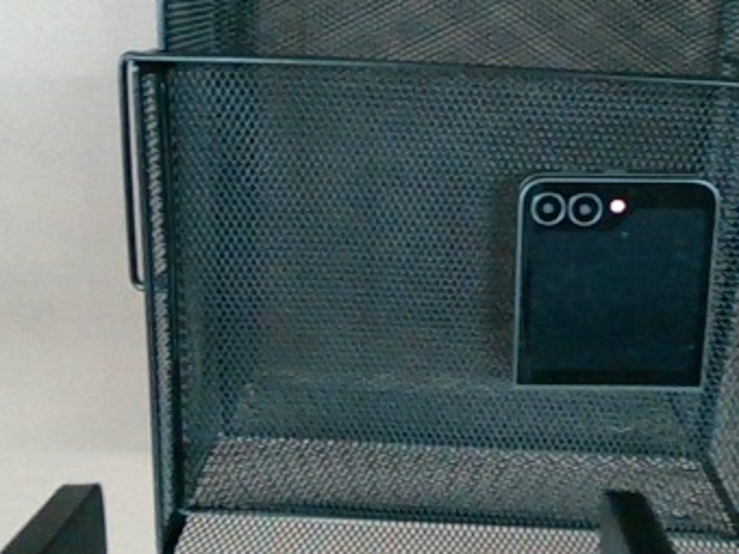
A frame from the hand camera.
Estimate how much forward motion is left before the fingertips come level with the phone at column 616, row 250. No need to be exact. 14 cm
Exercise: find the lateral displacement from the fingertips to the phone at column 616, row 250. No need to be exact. 8 cm right
